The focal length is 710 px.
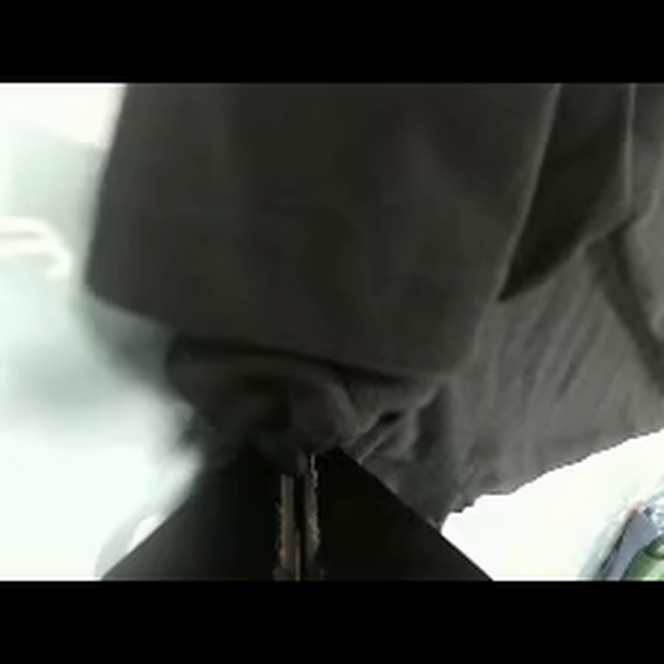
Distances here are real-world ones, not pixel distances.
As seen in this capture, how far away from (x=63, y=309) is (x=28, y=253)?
0.014m

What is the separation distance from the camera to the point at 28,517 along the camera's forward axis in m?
0.146

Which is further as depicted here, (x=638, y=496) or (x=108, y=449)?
(x=638, y=496)

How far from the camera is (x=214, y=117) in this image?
0.449 ft

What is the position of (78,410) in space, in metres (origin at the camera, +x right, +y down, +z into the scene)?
(-0.046, 0.013, 0.143)

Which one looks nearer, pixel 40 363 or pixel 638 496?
pixel 40 363

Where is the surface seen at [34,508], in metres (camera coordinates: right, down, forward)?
(-0.057, 0.034, 0.146)

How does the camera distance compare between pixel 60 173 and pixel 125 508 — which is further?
pixel 125 508

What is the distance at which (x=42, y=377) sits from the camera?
0.439 ft

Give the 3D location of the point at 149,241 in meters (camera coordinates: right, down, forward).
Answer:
(-0.031, -0.020, 0.139)

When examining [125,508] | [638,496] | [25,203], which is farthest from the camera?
[638,496]

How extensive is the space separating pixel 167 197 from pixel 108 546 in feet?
0.278

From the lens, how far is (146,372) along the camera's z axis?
15.1 centimetres

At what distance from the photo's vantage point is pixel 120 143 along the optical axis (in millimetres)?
124

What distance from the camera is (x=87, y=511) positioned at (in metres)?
0.158

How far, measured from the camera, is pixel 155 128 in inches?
5.07

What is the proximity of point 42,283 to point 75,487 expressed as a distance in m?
0.049

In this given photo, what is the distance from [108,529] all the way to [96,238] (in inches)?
2.93

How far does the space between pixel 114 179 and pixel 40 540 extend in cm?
7.9

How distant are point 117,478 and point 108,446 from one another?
12 millimetres

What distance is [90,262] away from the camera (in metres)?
0.129

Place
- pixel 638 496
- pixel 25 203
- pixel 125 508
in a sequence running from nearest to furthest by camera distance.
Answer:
pixel 25 203, pixel 125 508, pixel 638 496

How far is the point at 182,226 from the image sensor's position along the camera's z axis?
14.1 cm
